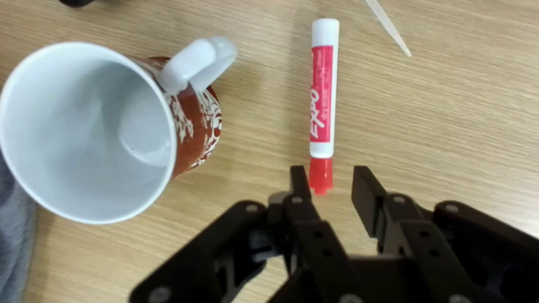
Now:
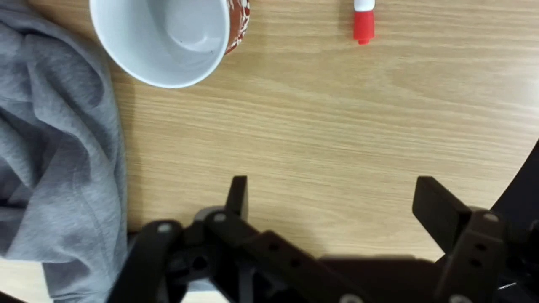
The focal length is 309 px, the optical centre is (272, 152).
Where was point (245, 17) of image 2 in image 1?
[213, 138]
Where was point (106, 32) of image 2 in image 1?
[13, 136]
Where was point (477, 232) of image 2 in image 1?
on the gripper
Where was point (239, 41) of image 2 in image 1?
[201, 161]
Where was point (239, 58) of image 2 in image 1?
[199, 179]
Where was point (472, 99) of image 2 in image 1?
hidden
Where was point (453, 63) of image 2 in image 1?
hidden
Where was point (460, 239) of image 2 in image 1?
on the gripper
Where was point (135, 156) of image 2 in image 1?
[42, 270]
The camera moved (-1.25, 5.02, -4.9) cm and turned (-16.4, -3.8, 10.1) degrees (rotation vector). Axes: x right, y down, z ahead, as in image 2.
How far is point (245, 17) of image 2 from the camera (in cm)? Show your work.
Match in image 1: (213, 138)
Lens distortion: small
Corrected for the turn = (213, 138) rotated by (16.4, 3.8, -10.1) degrees = (222, 56)
Parallax in y = 56 - 17 = 39 px
Pixels from centre = 56 - 152 = -96 px
Depth = (focal length * move down - pixels from centre * move ahead) / parallax = (309 * 5.02 - (-96) * (-4.9)) / 39 = (1551.18 - 470.4) / 39 = 1080.78 / 39 = 27.7 cm
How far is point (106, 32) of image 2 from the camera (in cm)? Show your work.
Match in image 1: (13, 136)
Lens distortion: small
Corrected for the turn = (13, 136) rotated by (16.4, 3.8, -10.1) degrees = (31, 92)
Parallax in x = 31 - 106 = -75 px
Pixels from centre = 31 - 272 = -241 px
Depth = (focal length * move right - pixels from centre * move ahead) / parallax = (309 * (-1.25) - (-241) * (-4.9)) / (-75) = (-386.25 - 1180.9) / (-75) = -1567.15 / (-75) = 20.9 cm
